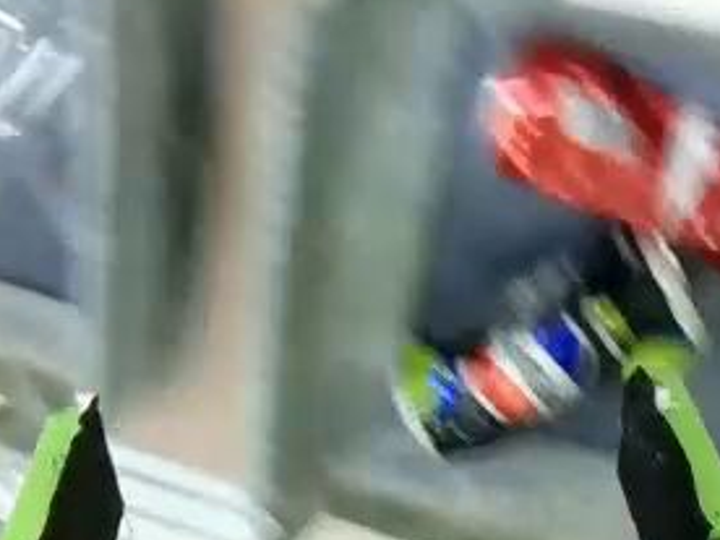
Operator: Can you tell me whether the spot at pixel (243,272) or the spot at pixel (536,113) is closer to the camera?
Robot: spot at pixel (536,113)
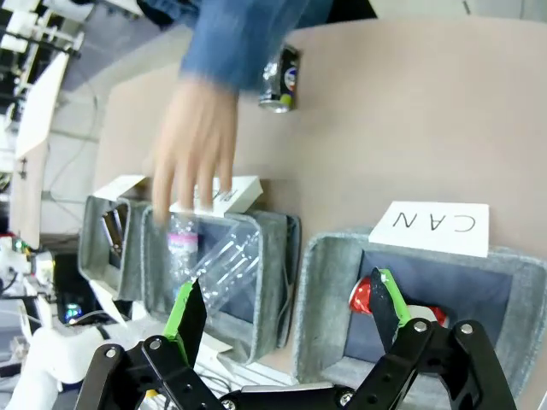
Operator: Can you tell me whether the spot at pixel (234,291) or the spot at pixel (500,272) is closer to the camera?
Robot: spot at pixel (500,272)
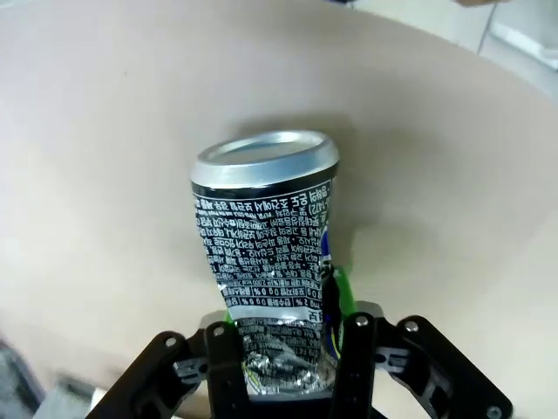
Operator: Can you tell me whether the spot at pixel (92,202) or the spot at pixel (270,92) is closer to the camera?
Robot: spot at pixel (270,92)
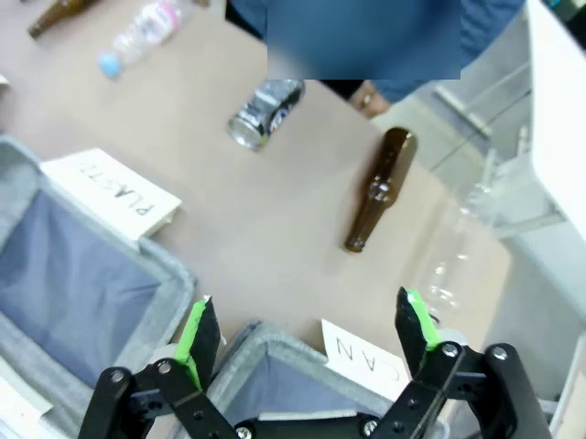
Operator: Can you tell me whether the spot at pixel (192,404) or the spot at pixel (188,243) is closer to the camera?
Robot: spot at pixel (192,404)
